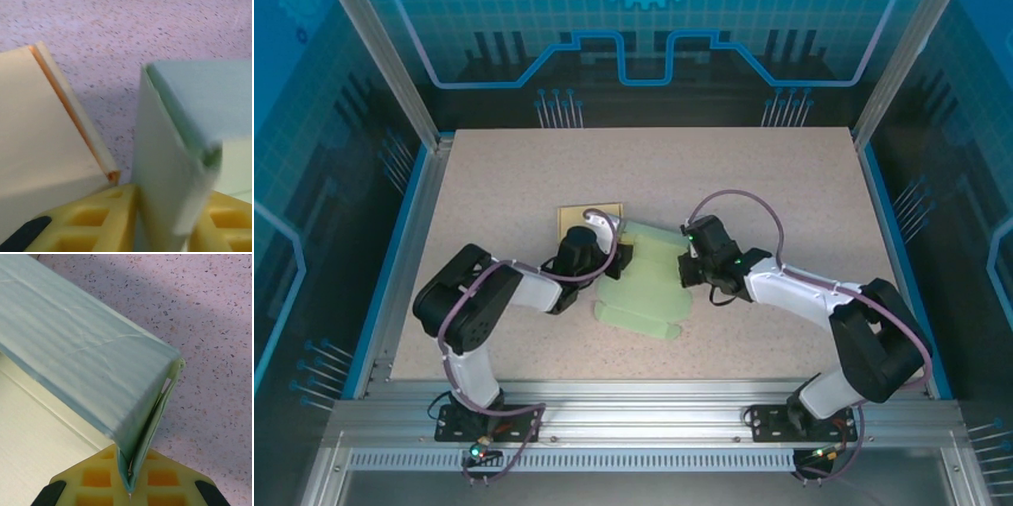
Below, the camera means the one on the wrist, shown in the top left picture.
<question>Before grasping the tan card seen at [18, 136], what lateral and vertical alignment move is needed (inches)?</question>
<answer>Left by 2.6 inches, then up by 0.6 inches</answer>
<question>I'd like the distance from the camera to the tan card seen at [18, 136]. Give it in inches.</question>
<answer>4.0 inches</answer>
